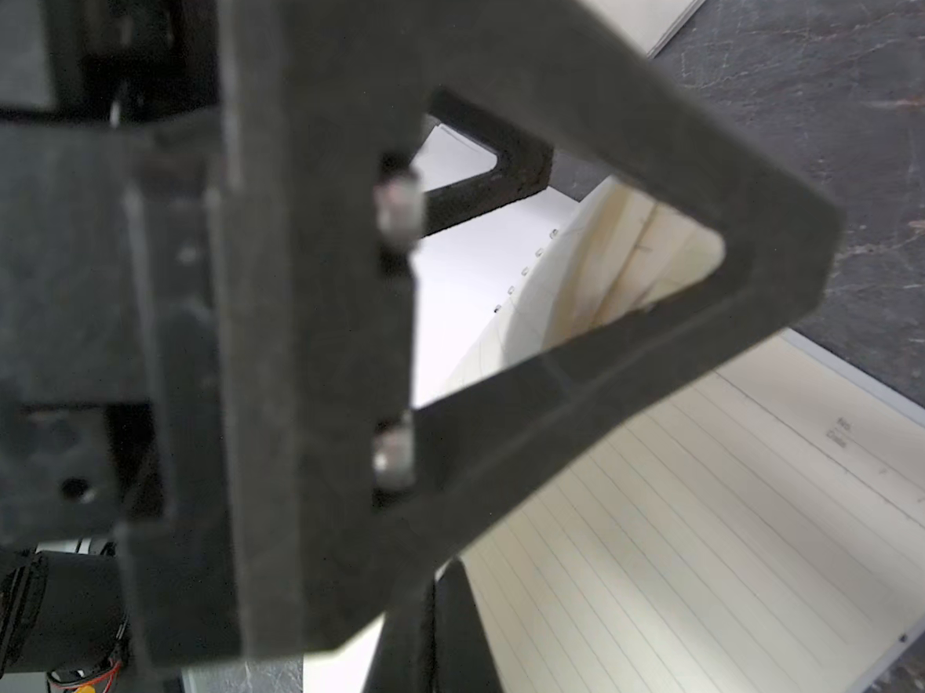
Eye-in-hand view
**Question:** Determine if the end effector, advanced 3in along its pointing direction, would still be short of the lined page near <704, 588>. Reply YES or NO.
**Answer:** NO

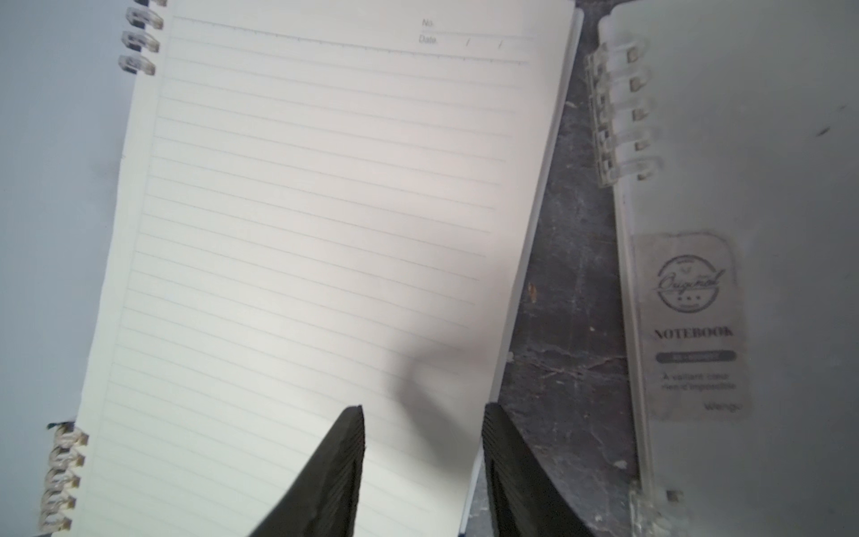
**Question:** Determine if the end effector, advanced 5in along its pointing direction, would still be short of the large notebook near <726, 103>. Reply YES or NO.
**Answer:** NO

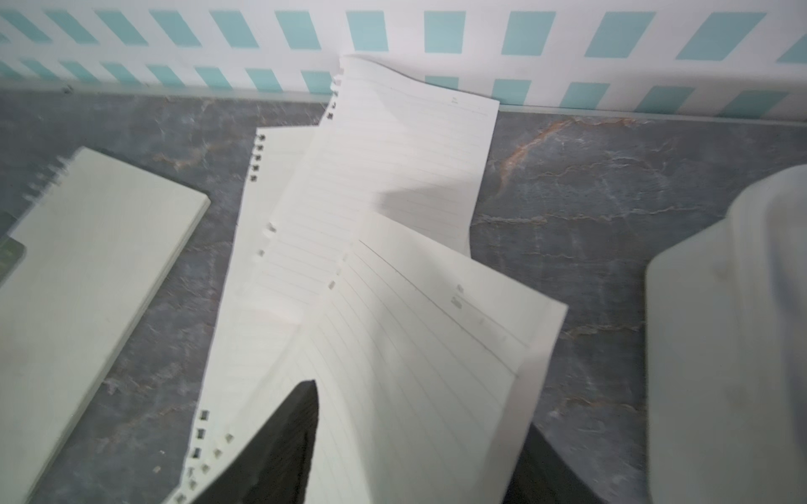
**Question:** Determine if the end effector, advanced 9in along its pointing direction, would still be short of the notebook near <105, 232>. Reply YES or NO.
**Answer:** NO

